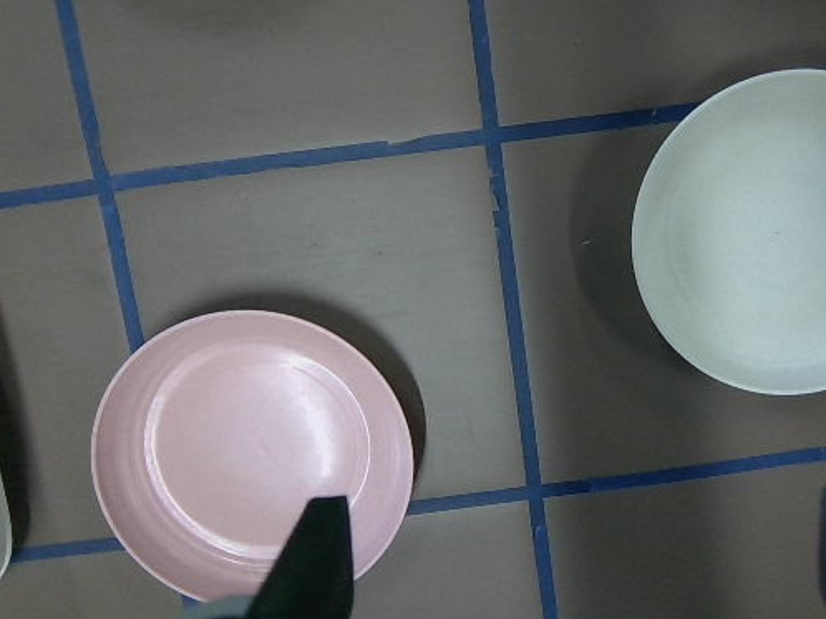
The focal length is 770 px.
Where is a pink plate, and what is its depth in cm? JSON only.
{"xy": [244, 414], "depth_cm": 50.3}
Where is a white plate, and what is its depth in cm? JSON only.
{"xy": [798, 206], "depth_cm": 48.8}
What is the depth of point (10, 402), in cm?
50.0
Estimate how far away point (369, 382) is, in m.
0.493
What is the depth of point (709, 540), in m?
0.531
